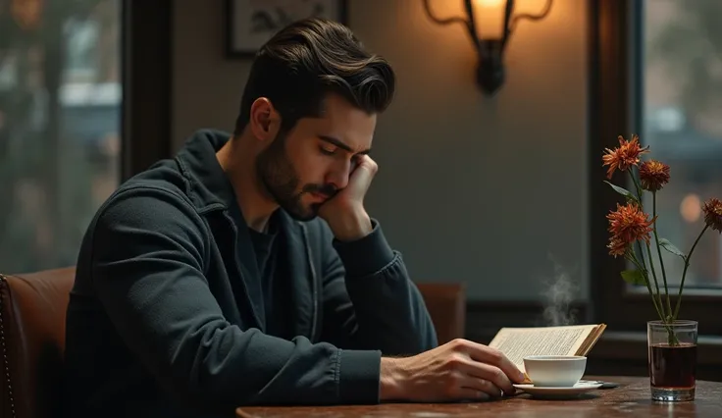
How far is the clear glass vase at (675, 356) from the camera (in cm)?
285.6
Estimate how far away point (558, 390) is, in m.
2.906
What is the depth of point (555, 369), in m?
2.907
